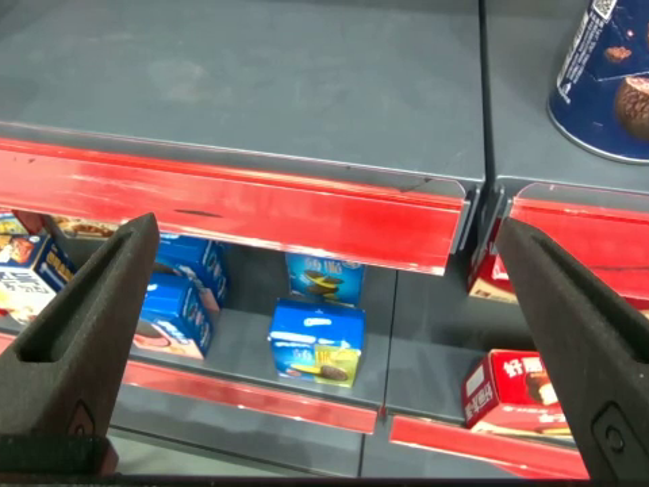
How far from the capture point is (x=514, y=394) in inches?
17.13

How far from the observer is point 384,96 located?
0.230 metres

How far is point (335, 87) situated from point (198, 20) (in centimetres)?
11.3

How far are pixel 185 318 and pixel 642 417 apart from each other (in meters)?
0.447

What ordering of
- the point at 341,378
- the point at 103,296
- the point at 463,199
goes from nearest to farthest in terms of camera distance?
the point at 103,296
the point at 463,199
the point at 341,378

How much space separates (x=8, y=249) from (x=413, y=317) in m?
0.503

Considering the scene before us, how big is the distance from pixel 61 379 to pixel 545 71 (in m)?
0.255

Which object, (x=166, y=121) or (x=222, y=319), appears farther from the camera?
(x=222, y=319)

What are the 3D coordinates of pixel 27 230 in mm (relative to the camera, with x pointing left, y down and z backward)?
(392, -17, -559)

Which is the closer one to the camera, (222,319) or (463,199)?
(463,199)

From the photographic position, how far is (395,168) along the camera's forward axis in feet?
0.657

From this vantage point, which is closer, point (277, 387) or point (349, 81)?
point (349, 81)

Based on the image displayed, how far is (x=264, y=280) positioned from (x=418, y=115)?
427 millimetres

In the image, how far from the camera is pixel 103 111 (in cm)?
22.7

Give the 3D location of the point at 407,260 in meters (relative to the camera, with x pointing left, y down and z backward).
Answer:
(-0.040, 0.008, -0.218)

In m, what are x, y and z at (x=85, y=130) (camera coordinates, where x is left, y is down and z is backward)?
(0.122, -0.058, -0.218)

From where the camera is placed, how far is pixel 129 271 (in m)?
0.097

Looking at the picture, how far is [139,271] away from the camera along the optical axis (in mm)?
105

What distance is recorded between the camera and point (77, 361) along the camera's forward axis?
0.241ft

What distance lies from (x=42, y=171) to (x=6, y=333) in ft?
1.784

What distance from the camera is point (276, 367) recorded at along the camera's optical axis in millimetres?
527

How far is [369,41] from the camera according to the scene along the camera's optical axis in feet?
0.850

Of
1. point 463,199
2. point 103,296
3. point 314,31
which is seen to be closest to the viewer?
point 103,296
